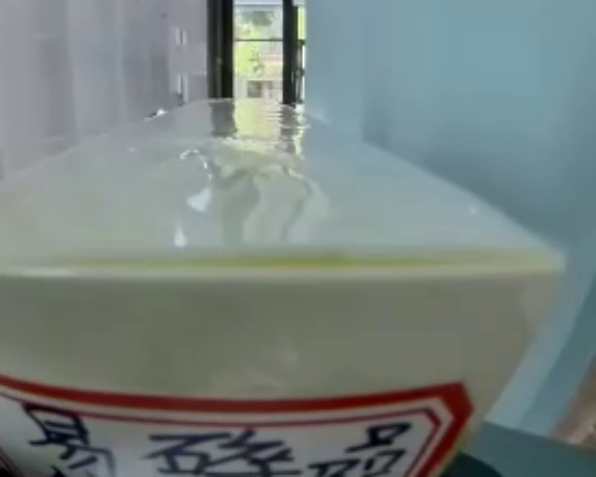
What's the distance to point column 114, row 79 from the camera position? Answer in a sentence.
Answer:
Point column 114, row 79 appears at a camera distance of 384 centimeters.
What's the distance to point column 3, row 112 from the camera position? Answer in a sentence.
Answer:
Point column 3, row 112 appears at a camera distance of 229 centimeters.
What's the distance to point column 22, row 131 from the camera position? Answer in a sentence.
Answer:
Point column 22, row 131 appears at a camera distance of 259 centimeters.
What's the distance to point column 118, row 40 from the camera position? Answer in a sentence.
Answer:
Point column 118, row 40 appears at a camera distance of 371 centimeters.
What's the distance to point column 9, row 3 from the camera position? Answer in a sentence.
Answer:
Point column 9, row 3 appears at a camera distance of 200 centimeters.
